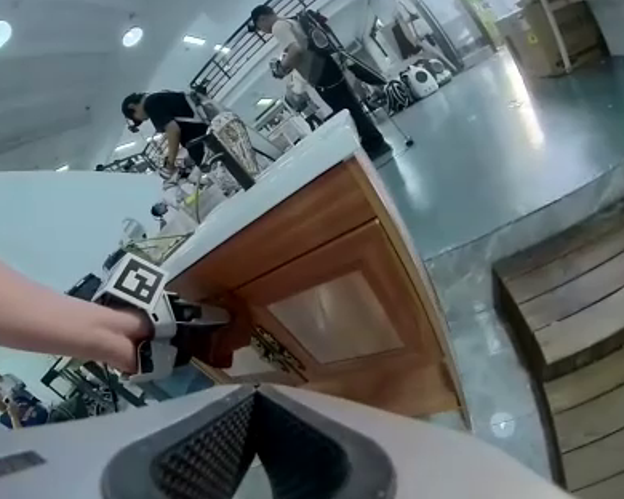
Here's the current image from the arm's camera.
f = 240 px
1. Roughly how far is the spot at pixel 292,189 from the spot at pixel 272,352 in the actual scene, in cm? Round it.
32 cm
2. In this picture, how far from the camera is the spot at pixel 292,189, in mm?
261 mm
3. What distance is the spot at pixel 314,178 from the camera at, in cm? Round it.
25 cm
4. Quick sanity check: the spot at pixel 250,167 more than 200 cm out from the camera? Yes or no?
No
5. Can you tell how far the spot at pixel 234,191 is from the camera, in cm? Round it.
94 cm
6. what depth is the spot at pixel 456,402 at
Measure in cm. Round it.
48 cm
